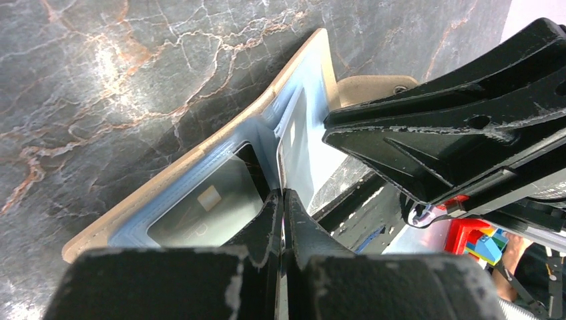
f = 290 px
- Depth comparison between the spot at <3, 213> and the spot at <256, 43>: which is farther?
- the spot at <256, 43>
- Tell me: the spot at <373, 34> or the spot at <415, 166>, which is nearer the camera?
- the spot at <415, 166>
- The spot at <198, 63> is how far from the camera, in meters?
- 0.119 metres
